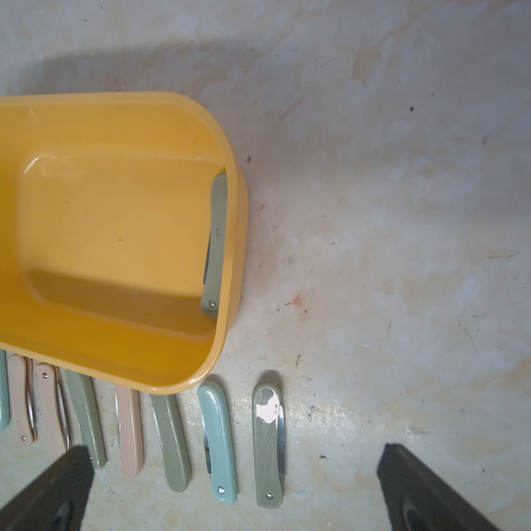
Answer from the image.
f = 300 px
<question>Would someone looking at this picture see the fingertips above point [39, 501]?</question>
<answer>yes</answer>
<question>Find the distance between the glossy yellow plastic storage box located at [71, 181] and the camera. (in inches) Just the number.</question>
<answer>10.2</answer>
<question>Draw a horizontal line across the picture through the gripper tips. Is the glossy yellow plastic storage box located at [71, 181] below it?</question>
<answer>no</answer>
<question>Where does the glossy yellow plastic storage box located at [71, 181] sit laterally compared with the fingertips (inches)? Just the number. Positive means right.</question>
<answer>-5.8</answer>
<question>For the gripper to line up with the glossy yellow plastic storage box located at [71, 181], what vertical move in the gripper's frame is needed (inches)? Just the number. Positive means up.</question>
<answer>1.6</answer>
